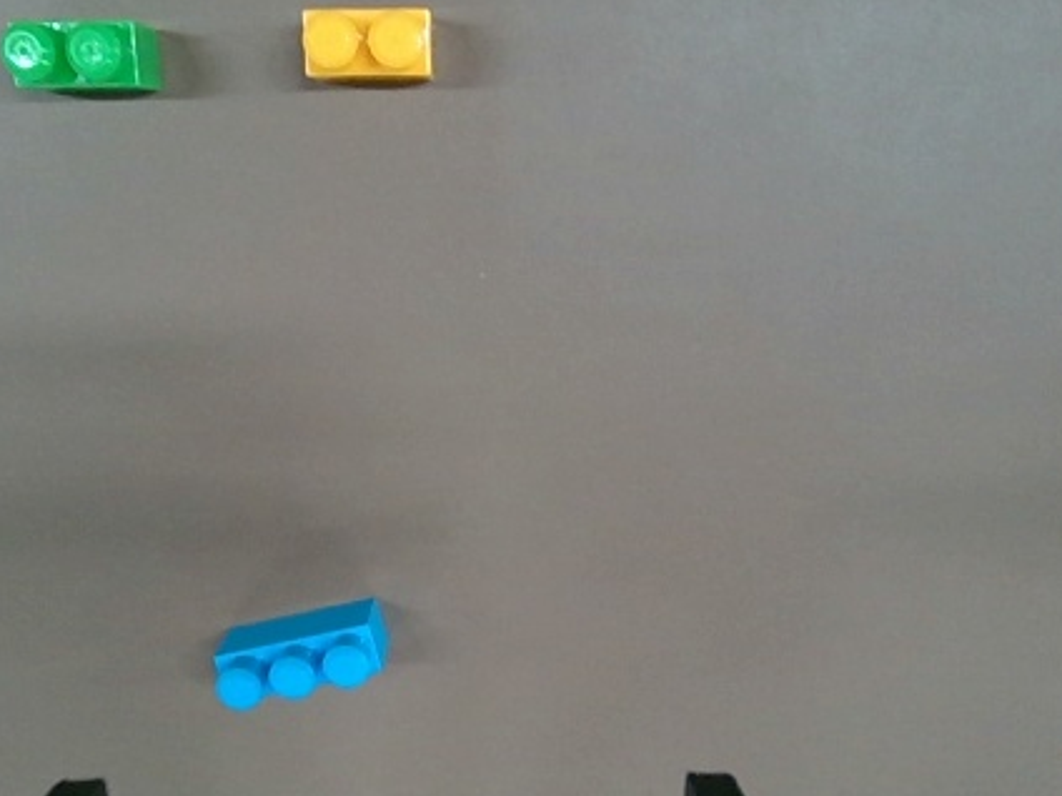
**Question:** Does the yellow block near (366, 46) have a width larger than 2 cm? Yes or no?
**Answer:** yes

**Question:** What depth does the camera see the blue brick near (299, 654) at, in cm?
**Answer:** 57.2 cm

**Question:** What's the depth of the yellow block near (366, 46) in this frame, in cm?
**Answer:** 47.5 cm

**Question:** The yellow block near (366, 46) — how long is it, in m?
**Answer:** 0.063 m

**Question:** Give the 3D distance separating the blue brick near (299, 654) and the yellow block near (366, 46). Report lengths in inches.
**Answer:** 13.3 in

